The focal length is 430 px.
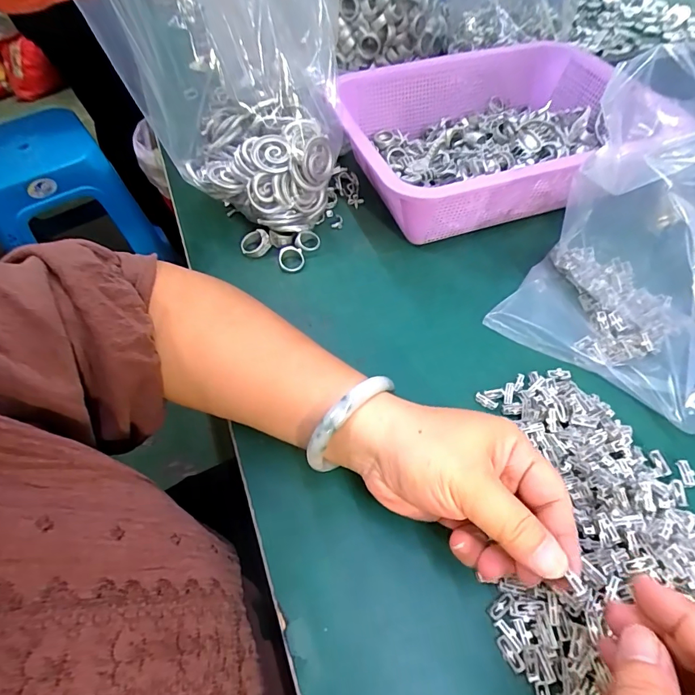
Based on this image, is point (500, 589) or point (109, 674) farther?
point (500, 589)

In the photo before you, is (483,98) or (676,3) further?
(676,3)

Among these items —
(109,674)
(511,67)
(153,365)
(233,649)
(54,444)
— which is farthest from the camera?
(511,67)

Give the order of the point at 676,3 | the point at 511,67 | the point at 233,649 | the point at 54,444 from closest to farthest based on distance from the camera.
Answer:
the point at 54,444, the point at 233,649, the point at 511,67, the point at 676,3

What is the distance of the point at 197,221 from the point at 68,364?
0.820ft

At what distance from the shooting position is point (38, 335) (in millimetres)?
213

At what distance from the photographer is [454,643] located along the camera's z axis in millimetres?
229

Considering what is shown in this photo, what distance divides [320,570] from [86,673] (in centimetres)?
12.2

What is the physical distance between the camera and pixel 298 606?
0.786ft

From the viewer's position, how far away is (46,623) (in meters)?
0.162

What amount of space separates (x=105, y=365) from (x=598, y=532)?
0.979ft

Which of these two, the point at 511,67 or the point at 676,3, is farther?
the point at 676,3

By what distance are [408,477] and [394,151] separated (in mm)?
371

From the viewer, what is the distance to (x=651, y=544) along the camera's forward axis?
0.760ft

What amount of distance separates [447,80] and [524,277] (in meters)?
0.256

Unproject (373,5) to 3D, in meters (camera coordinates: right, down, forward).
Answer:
(0.030, -0.398, 0.495)

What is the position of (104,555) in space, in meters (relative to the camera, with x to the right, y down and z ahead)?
(-0.108, 0.093, 0.189)

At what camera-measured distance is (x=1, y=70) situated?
1.873 metres

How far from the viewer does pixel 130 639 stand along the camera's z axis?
18.0 cm

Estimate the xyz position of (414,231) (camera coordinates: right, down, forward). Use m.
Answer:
(0.060, -0.104, 0.382)

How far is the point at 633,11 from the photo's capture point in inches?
27.31

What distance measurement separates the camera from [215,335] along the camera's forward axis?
0.257 meters

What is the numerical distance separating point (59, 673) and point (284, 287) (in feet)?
0.957
